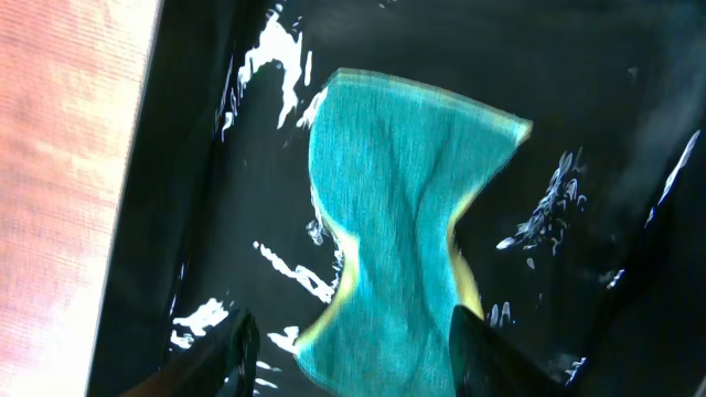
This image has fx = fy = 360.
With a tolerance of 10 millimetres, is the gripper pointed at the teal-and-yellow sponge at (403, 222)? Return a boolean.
false
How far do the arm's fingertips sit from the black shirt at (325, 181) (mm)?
I don't see a black shirt.
